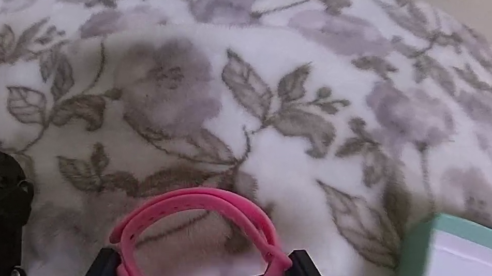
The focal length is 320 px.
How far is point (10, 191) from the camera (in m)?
0.123
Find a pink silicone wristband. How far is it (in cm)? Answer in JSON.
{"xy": [226, 203], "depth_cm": 11.8}
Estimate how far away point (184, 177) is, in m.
0.159
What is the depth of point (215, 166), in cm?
16.1
